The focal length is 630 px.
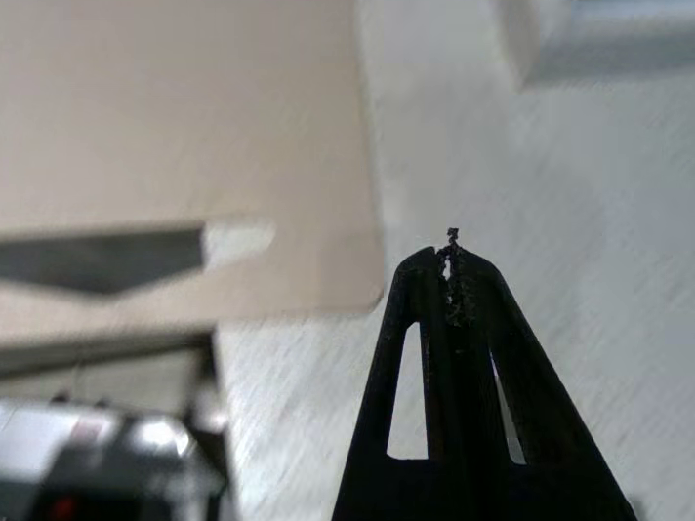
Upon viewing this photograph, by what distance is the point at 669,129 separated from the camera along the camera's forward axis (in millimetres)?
308

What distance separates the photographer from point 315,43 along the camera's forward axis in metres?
0.311

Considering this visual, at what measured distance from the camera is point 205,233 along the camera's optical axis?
0.941 feet

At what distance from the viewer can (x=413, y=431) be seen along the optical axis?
274 millimetres

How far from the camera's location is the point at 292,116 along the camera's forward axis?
0.985 ft

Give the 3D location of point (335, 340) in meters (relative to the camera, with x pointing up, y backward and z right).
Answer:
(-0.036, -0.274, -0.005)

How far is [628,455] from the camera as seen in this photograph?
261 mm

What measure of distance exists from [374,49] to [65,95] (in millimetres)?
147

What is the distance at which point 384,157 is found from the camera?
0.296m

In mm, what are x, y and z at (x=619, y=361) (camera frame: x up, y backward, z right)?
(-46, -273, 123)

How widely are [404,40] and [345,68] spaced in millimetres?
34

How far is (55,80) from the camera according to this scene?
0.302 meters

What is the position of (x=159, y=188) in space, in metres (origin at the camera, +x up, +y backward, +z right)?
(0.032, -0.290, -0.085)

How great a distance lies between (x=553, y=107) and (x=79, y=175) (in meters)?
0.227

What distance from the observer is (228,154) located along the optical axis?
0.294m

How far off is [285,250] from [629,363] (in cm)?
16.4

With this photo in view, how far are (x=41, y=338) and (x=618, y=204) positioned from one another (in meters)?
0.269

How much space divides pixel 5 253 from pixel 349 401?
6.56 inches
